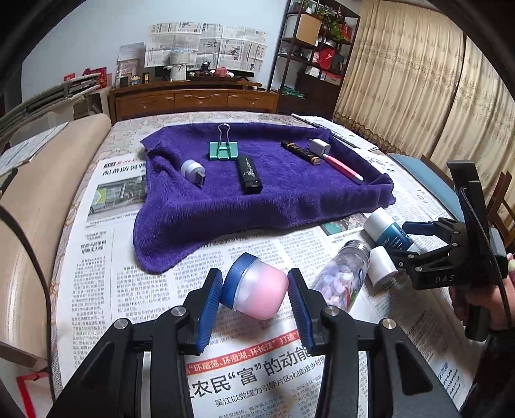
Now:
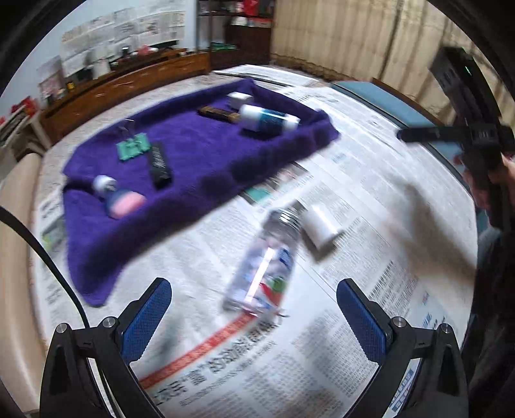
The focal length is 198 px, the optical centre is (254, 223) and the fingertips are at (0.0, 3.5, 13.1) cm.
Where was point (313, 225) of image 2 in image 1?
[373, 263]
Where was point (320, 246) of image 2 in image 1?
[376, 283]
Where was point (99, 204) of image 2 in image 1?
[186, 183]
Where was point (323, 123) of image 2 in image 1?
[388, 185]
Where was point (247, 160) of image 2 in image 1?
[332, 196]
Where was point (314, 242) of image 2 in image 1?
[371, 278]
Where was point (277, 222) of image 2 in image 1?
[357, 250]
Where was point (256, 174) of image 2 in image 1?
[335, 211]
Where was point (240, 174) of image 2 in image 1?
[324, 206]
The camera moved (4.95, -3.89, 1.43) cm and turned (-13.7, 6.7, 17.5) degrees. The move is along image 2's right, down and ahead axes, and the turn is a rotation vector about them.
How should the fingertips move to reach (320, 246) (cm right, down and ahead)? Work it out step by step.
Same point in image 1: (376, 283)
Lens distortion: large, but it mostly cancels out here
Without the rotation = (376, 283) rotated by (13.7, -6.7, -17.5) degrees = (349, 200)
Parallax in y = 200 − 246 = -46 px
Pixels from centre = 200 − 223 = -23 px
Depth = (focal length × move down − pixels from centre × move ahead) ÷ parallax = (198 × (-3.89) − (-23) × 1.43) ÷ (-46) = (-770.22 − (-32.89)) ÷ (-46) = -737.33 ÷ (-46) = 16.0 cm
Right of the camera ≈ 5.6 cm
Down from the camera ≈ 1.9 cm
Offset = (right, down, depth) − fingertips = (5.6, 1.9, 16.0) − (0.0, 3.5, 13.1) = (5.6, -1.6, 2.9) cm
Is that point where the fingertips would close? no
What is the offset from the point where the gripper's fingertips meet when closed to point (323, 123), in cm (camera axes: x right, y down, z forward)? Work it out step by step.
Same point in image 1: (388, 185)
Lens distortion: too large to triangulate
Depth by eye ≈ 23.2 cm
Right of the camera ≈ 9.4 cm
Down from the camera ≈ -13.7 cm
Offset = (right, down, depth) − fingertips = (9.4, -13.7, 23.2) − (0.0, 3.5, 13.1) = (9.4, -17.2, 10.1) cm
Is that point where the fingertips would close? no
